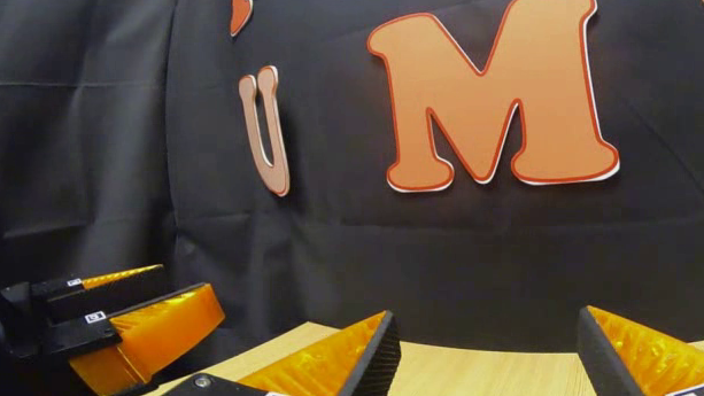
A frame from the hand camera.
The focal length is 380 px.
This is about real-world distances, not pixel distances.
**Question:** Next, the distance between point (675, 78) and point (569, 189).
**Answer:** 22 centimetres

**Question:** Estimate the camera's range to point (473, 176).
**Answer:** 50 centimetres

**Question:** how much behind point (569, 189) is point (308, 202)
**Answer:** 32 centimetres

**Question:** Tell me which of point (572, 63) and point (453, 219) sits nearer to the lens.
**Answer:** Point (572, 63)

**Question:** Estimate the real-world distance between point (308, 202) and point (572, 63).
**Answer:** 56 centimetres

**Question:** Tell me how far into the scene point (675, 78) sits, measured from the camera.
**Answer:** 29 centimetres

**Question:** Could you work out the distance between point (453, 219) and point (597, 114)?
**Answer:** 28 centimetres

